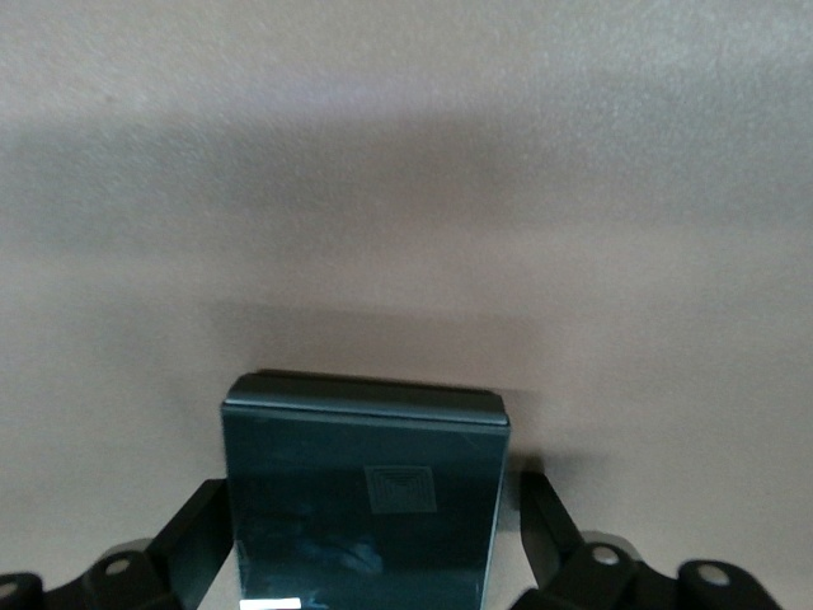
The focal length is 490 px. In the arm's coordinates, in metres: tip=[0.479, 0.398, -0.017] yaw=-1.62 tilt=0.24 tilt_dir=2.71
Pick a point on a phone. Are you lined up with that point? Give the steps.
Phone: pixel (366, 503)
Spot straight below the gripper: (377, 486)
Gap right in the image ≈ 0.003 m
Gap up in the image ≈ 0.020 m (as if seen from straight overhead; perspective puts the point's pixel below the landing spot)
Image right, in the arm's axes = (cos(yaw), sin(yaw)) = (cos(-1.62), sin(-1.62)) = (-0.049, -0.999)
Image up, in the arm's axes = (-sin(yaw), cos(yaw)) = (0.999, -0.049)
Move = gap right × image right + gap up × image up = 0.003 × (-0.049, -0.999) + 0.020 × (0.999, -0.049) = (0.020, -0.004) m
Goal = tip + move = (0.479, 0.398) + (0.020, -0.004) = (0.499, 0.394) m
Distance to move = √(0.020² + (-0.004)²) = 0.02040 m
Lined up (within 0.02 m)? 0.02040 ≥ 0.02, so no
